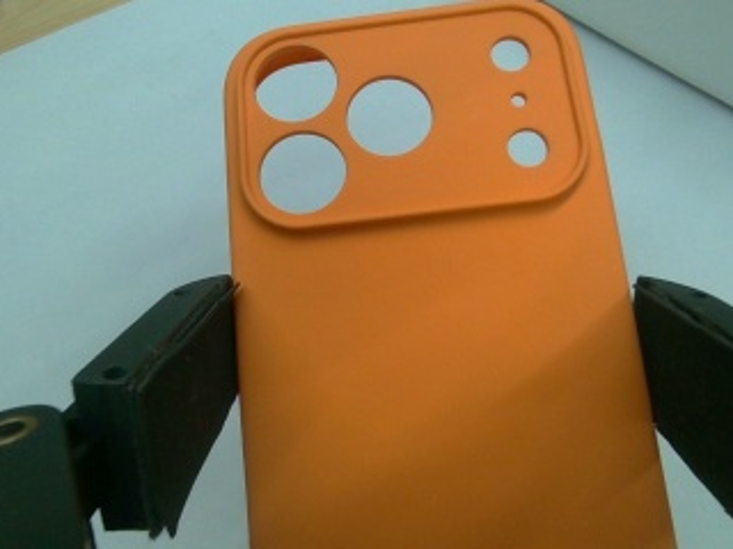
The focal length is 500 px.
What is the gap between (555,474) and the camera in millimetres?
80

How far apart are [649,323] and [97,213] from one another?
24.4 centimetres

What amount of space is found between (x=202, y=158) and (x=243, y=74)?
0.181 metres

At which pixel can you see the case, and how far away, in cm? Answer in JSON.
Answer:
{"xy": [431, 367], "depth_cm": 8.4}

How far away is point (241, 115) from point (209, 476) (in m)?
0.143

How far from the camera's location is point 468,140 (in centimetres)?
8.7

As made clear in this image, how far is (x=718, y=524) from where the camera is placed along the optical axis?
6.82 inches

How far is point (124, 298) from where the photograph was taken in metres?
0.221

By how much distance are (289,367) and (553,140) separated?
0.061m

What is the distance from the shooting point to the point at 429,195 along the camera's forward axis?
8.6 centimetres

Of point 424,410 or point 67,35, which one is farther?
point 67,35

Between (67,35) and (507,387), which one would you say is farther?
(67,35)

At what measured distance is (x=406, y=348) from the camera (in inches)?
3.31

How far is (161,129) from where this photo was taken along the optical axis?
27.3cm

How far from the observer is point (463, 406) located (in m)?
0.082

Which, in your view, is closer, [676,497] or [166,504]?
[166,504]

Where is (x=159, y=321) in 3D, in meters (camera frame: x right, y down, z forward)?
(-0.031, 0.007, 0.075)

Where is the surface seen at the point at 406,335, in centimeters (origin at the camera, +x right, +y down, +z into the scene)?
(0.7, 1.0, 8.4)
